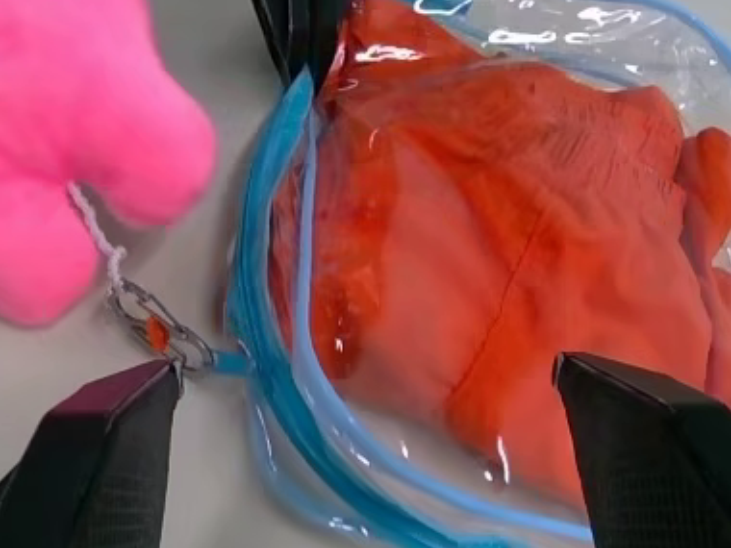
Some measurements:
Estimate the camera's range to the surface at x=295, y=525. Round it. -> About 18 cm.
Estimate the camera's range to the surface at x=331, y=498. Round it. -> About 18 cm.
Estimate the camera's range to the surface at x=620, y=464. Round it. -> About 8 cm.
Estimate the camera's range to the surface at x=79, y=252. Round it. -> About 18 cm.
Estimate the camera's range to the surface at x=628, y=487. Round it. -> About 8 cm.
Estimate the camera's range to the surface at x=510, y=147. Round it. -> About 24 cm.
